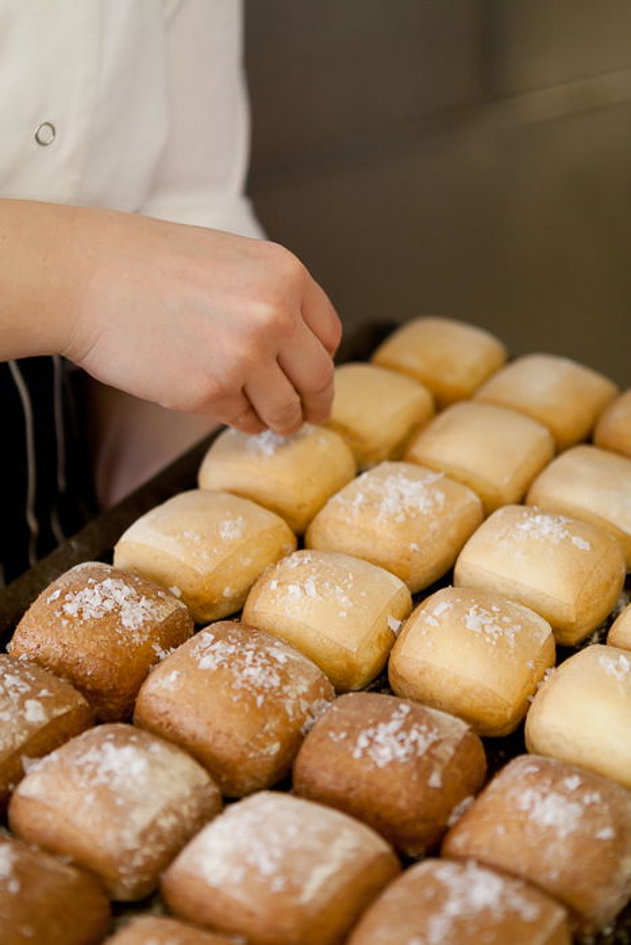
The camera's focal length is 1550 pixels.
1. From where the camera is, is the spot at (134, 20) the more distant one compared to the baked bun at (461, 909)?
Yep.
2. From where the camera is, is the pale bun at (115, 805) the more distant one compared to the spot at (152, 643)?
Nope.
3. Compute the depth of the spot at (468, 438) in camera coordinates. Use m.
About 0.757 m.
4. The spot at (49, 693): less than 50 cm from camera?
Nope.
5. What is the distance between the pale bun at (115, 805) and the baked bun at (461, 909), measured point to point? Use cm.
About 12.7 cm.
